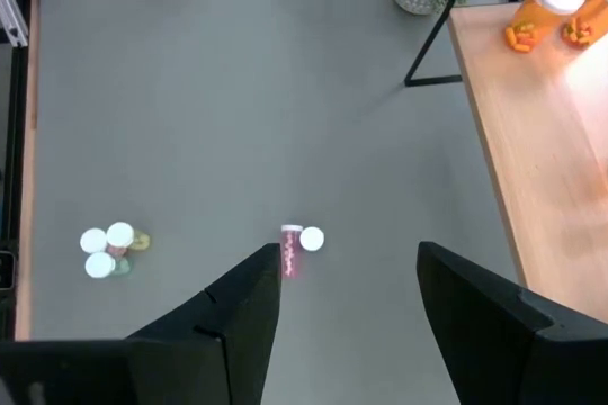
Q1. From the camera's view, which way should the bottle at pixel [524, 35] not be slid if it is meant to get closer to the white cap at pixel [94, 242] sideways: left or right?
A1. right

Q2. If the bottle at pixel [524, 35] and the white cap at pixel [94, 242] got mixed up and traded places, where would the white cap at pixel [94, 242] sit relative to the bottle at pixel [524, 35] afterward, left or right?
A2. right

